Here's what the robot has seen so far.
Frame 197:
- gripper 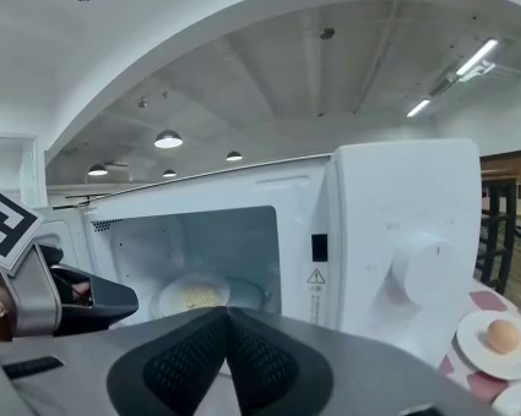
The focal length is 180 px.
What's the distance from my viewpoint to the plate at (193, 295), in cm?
Estimated at 28.6 cm.
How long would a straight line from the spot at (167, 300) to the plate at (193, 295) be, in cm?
Around 4.6 cm, point to point.
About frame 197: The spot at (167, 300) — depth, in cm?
Approximately 26.9 cm.
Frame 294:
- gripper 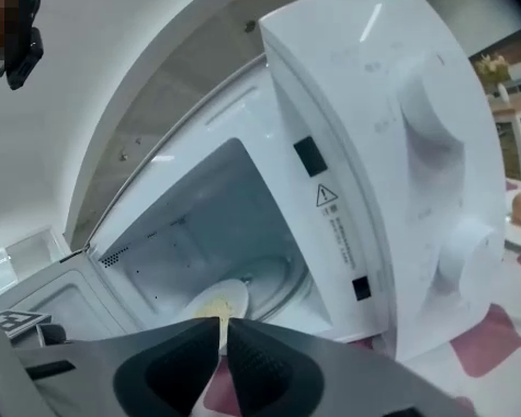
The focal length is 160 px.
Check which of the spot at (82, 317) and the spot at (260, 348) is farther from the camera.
Probably the spot at (82, 317).
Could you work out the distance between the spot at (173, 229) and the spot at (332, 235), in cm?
Somewhere around 36.6 cm.
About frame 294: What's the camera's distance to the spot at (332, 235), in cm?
Roughly 10.4 cm from the viewpoint.
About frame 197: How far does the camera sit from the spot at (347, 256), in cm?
It's about 10.8 cm away.
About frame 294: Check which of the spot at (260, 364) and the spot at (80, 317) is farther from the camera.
That's the spot at (80, 317).
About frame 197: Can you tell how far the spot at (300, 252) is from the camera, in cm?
Its depth is about 14.2 cm.
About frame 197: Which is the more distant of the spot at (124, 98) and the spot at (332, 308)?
My answer is the spot at (124, 98).
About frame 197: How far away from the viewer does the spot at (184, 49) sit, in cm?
Its depth is about 102.9 cm.
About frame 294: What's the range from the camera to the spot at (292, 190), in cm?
Around 10.4 cm.
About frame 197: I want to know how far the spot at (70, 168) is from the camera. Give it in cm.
It's 243.1 cm away.
